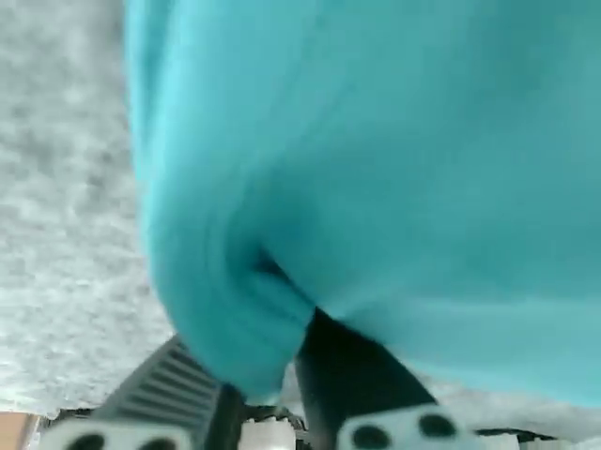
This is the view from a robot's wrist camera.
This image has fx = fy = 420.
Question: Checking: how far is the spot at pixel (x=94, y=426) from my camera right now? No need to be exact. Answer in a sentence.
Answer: The camera is separated from the spot at pixel (x=94, y=426) by 0.07 meters.

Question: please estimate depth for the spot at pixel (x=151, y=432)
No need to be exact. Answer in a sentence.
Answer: The estimated depth of the spot at pixel (x=151, y=432) from the camera is 0.07 meters.

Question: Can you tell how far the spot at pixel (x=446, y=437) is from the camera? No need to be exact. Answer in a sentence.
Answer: Measured from the camera, the spot at pixel (x=446, y=437) is 0.07 meters away.

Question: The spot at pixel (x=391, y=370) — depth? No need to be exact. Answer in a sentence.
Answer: The depth of the spot at pixel (x=391, y=370) is 0.09 meters.

